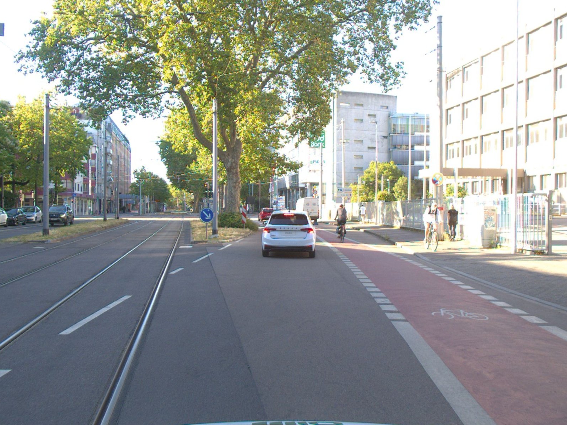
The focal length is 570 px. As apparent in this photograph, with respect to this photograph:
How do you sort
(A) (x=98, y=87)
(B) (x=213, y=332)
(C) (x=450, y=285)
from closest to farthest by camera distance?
(B) (x=213, y=332) → (C) (x=450, y=285) → (A) (x=98, y=87)

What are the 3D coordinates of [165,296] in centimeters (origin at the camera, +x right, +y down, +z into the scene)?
(-205, 139, 986)

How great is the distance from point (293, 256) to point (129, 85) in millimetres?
21385

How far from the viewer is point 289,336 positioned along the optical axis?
275 inches

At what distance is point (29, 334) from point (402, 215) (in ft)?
122

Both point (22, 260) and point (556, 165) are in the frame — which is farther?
point (556, 165)

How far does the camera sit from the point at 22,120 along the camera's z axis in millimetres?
60022

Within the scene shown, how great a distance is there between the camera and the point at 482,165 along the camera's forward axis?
7087cm

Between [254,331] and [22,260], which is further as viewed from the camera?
[22,260]

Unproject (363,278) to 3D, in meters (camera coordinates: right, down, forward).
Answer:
(1.80, 1.42, 13.06)

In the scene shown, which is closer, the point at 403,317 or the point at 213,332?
the point at 213,332

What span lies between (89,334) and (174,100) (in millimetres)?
38151

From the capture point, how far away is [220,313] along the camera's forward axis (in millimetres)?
8333

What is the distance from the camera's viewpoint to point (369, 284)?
11974mm

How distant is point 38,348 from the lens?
6.21 metres

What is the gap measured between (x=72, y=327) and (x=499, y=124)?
66.6 metres

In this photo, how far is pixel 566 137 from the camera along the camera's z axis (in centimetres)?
5595

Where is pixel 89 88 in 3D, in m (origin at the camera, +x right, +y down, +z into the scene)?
(-12.03, -7.33, 35.13)

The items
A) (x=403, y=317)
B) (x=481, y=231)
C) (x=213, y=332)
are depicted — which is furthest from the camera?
(x=481, y=231)

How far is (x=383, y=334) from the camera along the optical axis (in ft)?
23.5

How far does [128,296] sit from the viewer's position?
387 inches

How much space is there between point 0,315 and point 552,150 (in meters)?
58.5

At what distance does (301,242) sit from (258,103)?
529 inches
